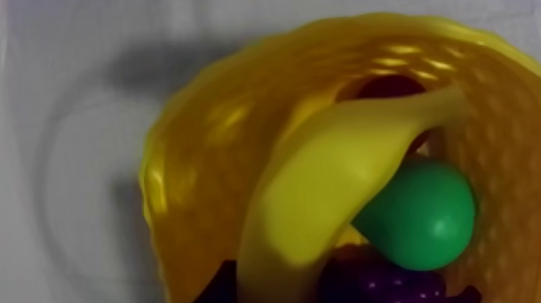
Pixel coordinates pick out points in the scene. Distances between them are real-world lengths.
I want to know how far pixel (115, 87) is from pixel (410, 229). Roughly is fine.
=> The distance is about 255 mm.
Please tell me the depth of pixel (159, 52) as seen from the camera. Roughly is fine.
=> Its depth is about 259 mm.
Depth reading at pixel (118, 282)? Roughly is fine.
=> I'd estimate 307 mm.
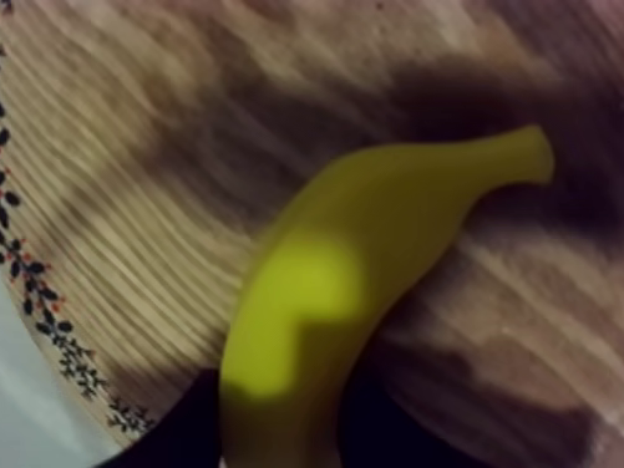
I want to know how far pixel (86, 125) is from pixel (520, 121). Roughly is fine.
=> The distance is about 133 mm.
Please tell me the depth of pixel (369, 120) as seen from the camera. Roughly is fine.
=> Its depth is about 121 mm.
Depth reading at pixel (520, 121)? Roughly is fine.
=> I'd estimate 109 mm.
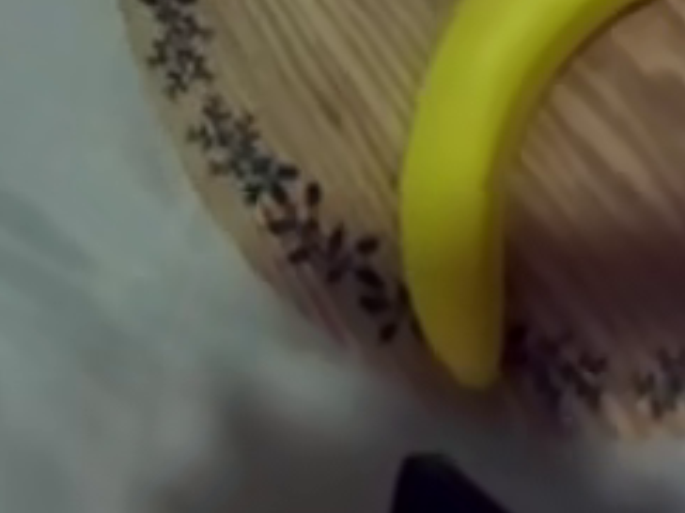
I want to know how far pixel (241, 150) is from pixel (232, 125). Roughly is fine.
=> The distance is about 9 mm.
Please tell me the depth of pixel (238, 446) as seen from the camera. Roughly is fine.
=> Its depth is about 409 mm.
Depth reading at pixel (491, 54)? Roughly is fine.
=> I'd estimate 324 mm.
